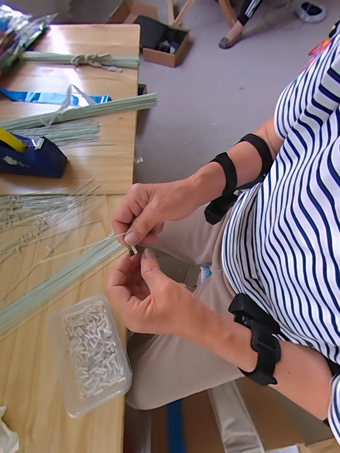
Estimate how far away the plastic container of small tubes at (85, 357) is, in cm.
38.0
